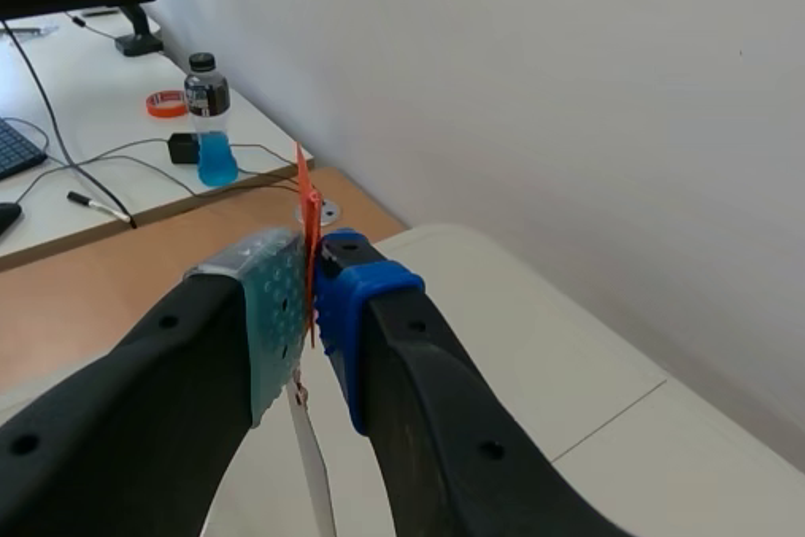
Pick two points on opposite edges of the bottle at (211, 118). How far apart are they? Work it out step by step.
True span: about 22.8 cm
Endpoints: (200, 53), (222, 184)
Span in the image = sqrt((222 - 200)^2 + (184 - 53)^2) = 133 px
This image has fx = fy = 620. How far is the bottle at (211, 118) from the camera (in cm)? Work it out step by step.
Distance = focal length * true span / span in the image = 620 * 22.8 / 133 = 106.3 cm
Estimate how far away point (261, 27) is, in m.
1.199
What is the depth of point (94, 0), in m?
1.269
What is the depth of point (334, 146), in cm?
112.3
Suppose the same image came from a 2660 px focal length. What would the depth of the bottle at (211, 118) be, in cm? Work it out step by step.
Distance = focal length * true span / span in the image = 2660 * 22.8 / 133 = 456.0 cm
